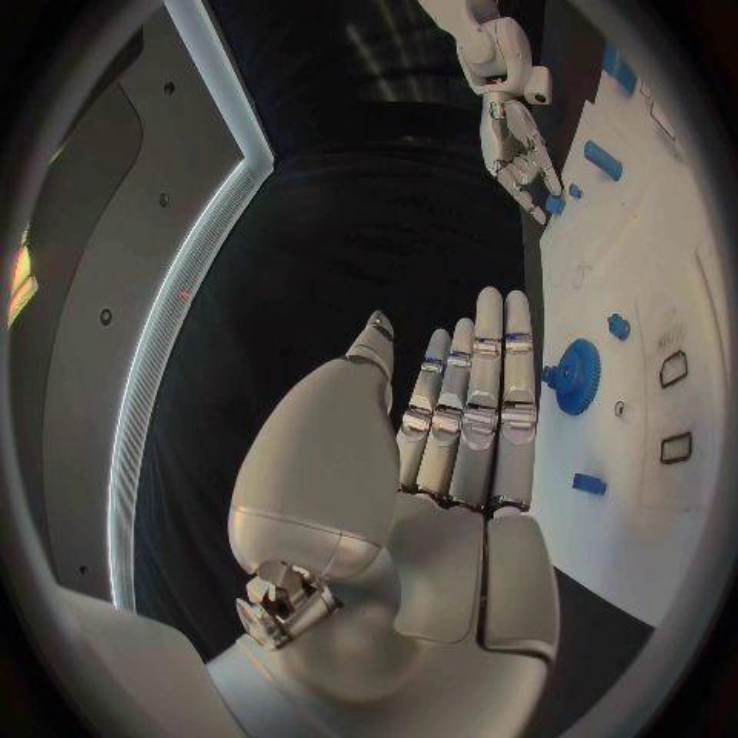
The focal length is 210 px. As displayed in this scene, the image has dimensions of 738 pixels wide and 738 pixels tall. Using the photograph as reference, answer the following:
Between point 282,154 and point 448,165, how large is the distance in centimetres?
119.4

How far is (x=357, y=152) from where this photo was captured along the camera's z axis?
955 mm

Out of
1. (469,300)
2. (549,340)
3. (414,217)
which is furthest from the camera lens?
(414,217)

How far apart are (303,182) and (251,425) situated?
1076 millimetres

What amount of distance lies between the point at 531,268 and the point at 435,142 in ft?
3.437

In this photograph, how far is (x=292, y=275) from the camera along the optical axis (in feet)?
2.547

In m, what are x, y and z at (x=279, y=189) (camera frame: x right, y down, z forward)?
(-0.574, -0.888, 1.023)

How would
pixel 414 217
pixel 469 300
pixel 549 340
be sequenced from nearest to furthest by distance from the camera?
pixel 549 340, pixel 469 300, pixel 414 217

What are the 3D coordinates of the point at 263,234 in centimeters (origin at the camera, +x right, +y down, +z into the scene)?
(-56.9, -56.9, 91.6)

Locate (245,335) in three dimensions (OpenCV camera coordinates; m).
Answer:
(-0.517, -0.112, 0.751)

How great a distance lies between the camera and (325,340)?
26.17 inches

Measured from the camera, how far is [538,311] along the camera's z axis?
0.785ft

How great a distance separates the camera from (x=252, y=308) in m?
0.783

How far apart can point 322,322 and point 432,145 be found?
3.288 ft

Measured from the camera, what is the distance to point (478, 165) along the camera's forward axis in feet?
2.485

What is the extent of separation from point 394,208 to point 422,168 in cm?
28.8

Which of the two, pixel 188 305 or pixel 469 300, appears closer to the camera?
pixel 469 300

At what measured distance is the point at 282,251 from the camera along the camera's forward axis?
0.838 metres

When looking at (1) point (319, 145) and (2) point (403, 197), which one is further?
(1) point (319, 145)

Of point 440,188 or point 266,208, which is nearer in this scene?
point 440,188

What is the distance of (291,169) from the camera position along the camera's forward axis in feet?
3.521

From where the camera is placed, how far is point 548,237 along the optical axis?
249mm

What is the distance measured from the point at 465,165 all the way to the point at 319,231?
75.7 centimetres
